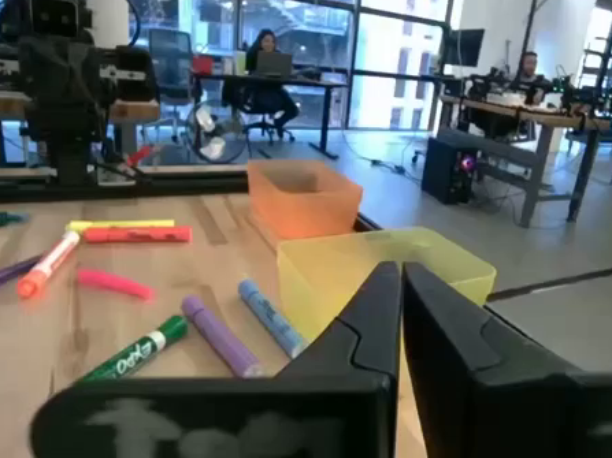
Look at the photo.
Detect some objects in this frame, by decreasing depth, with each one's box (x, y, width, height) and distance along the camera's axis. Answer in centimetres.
- black office chair: [238, 87, 58, 58], 424.5 cm
- laptop: [255, 51, 38, 27], 421.6 cm
- black computer tower: [422, 138, 54, 66], 356.3 cm
- orange plastic bin: [248, 160, 115, 79], 58.0 cm
- red marker: [82, 227, 110, 16], 52.9 cm
- yellow plastic bin: [278, 227, 219, 115], 46.4 cm
- pink marker: [77, 269, 78, 32], 44.2 cm
- orange marker: [16, 231, 63, 67], 40.7 cm
- blue marker: [238, 279, 67, 79], 37.2 cm
- purple marker: [182, 295, 82, 82], 36.8 cm
- green marker: [78, 316, 110, 65], 33.8 cm

